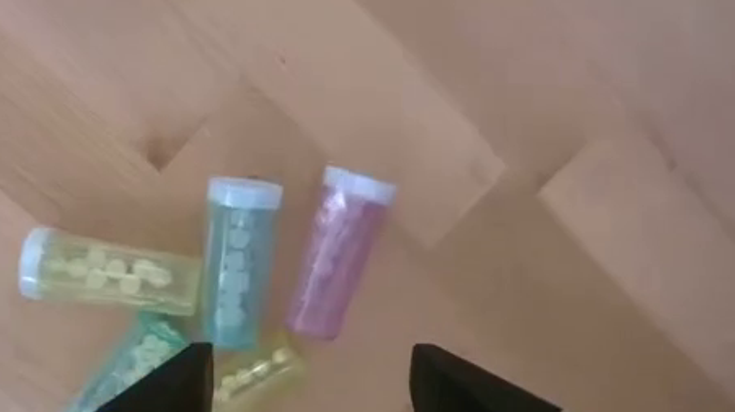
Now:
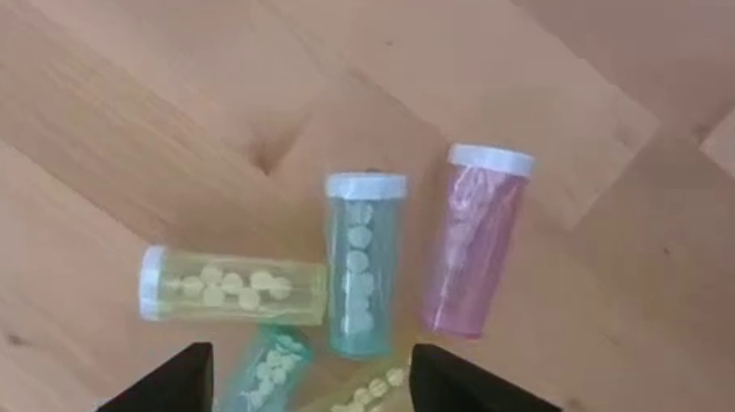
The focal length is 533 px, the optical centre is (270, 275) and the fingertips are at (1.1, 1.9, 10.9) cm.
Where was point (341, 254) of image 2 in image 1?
[217, 254]
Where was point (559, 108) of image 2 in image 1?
[425, 141]
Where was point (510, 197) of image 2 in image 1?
[371, 221]
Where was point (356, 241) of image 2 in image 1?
[234, 243]
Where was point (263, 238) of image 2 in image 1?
[148, 229]
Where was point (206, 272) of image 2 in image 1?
[91, 256]
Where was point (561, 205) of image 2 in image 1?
[420, 227]
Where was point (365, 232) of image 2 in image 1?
[243, 235]
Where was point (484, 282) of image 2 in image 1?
[342, 292]
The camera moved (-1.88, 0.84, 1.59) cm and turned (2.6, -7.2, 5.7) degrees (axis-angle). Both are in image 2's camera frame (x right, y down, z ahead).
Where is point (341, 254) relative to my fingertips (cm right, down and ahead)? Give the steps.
In image 1: (217, 254)
Lens distortion: small
Without the rotation = (217, 254) rotated by (-2.6, 7.2, -5.7) degrees = (283, 280)
Parallax in x = 283 - 341 = -58 px
Pixels from centre = 283 - 270 = 13 px
Depth = (focal length · move right - pixels from centre · move ahead) / parallax = (533 · (-1.88) - 13 · 1.59) / (-58) = (-1002.04 - 20.67) / (-58) = -1022.71 / (-58) = 17.6 cm
Right of the camera = (x - centre x) · depth / focal length = (341 - 270) · 17.6 / 533 = 2.3 cm
Down from the camera = (y - centre y) · depth / focal length = (254 - 275) · 17.6 / 533 = -0.7 cm
Offset = (right, down, depth) - fingertips = (2.3, -0.7, 17.6) - (1.1, 1.9, 10.9) = (1.2, -2.6, 6.7) cm
If I closed now, would that point be between the fingertips? no
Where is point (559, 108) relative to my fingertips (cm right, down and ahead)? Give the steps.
In image 1: (425, 141)
Lens distortion: small
Without the rotation = (425, 141) rotated by (-2.6, 7.2, -5.7) degrees = (485, 143)
Parallax in x = 485 - 559 = -74 px
Pixels from centre = 485 - 270 = 215 px
Depth = (focal length · move right - pixels from centre · move ahead) / parallax = (533 · (-1.88) - 215 · 1.59) / (-74) = (-1002.04 - 341.85) / (-74) = -1343.89 / (-74) = 18.2 cm
Right of the camera ≈ 10.0 cm
Down from the camera ≈ -5.8 cm
Offset = (right, down, depth) - fingertips = (10.0, -5.8, 18.2) - (1.1, 1.9, 10.9) = (8.9, -7.7, 7.3) cm
If I closed now, would that point be between the fingertips? no
